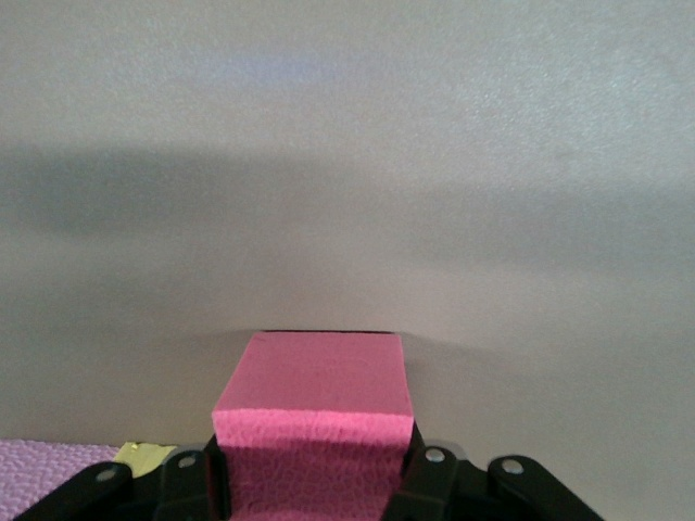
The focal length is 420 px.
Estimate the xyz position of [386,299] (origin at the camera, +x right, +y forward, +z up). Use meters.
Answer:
(0.014, 0.169, -0.015)

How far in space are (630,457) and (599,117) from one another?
0.15 metres

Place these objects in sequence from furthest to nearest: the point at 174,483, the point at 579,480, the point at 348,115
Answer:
the point at 579,480, the point at 348,115, the point at 174,483

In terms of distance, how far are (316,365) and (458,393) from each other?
7.2cm

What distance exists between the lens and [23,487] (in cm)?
18.7

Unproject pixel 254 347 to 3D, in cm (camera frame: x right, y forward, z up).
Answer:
(-3.6, 15.8, -3.2)

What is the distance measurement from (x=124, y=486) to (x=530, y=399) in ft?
0.51

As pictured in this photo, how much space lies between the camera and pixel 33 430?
19.0 cm

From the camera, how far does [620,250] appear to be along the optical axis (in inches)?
6.41

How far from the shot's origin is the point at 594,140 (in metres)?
0.15

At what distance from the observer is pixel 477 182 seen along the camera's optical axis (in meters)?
0.16

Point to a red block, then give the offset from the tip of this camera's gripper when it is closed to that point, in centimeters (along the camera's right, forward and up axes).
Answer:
(313, 418), offset (0.0, -4.6, 1.6)

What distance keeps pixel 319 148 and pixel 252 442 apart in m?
0.10

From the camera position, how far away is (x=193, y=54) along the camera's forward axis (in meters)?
0.15

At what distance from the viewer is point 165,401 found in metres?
0.18

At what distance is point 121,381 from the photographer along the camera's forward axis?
0.598 ft

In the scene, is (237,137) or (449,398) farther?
(449,398)

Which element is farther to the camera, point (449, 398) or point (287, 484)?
point (449, 398)
